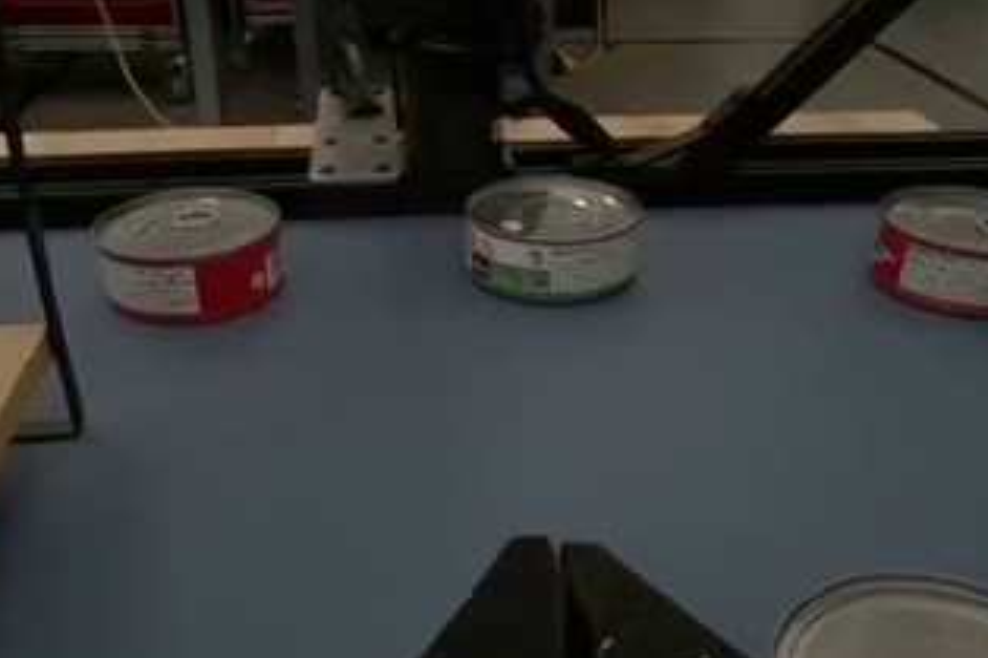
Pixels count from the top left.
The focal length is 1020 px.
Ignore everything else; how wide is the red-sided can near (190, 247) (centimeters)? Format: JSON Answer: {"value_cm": 7.6}
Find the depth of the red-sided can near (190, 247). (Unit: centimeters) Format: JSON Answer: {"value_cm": 44.6}
